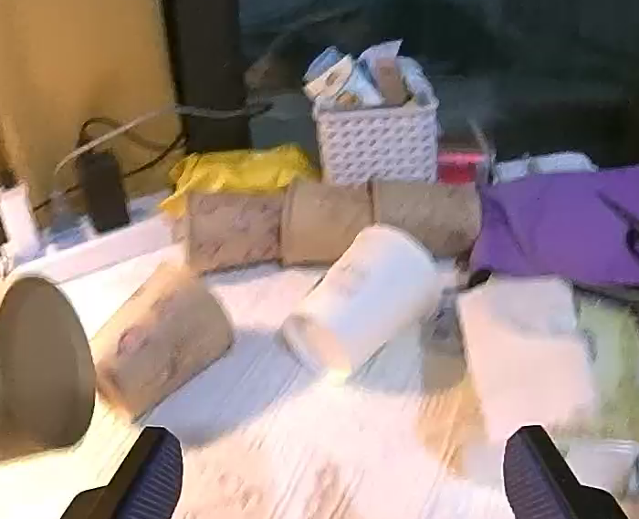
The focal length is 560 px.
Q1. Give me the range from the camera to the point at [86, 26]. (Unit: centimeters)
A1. 43.4 centimeters

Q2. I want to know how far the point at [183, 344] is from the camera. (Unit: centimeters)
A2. 31.8 centimeters

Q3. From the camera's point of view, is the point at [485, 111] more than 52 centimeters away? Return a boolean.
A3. true

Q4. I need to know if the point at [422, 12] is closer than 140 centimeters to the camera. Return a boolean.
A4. true

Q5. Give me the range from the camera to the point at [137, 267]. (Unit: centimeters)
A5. 48.2 centimeters

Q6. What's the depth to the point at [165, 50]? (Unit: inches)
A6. 18.8 inches

